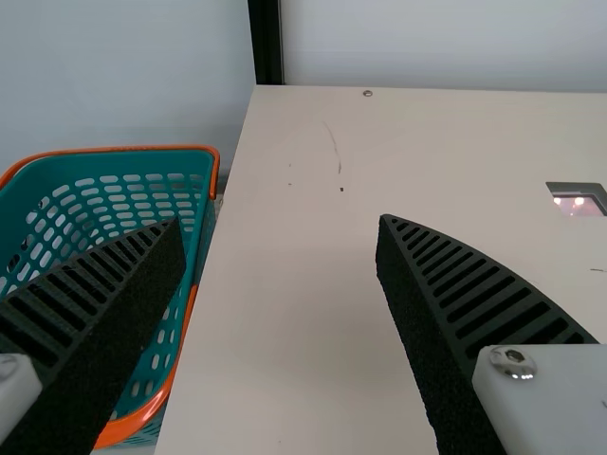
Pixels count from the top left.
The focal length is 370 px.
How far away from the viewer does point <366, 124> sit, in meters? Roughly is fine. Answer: Its depth is about 0.49 meters.
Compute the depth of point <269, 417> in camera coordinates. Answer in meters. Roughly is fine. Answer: 0.26 meters or so.
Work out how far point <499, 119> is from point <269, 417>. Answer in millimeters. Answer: Straight line: 468 millimeters.
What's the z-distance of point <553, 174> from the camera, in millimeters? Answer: About 427 millimeters.
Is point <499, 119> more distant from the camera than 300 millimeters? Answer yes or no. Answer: Yes.
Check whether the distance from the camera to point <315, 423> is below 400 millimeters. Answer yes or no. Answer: Yes.
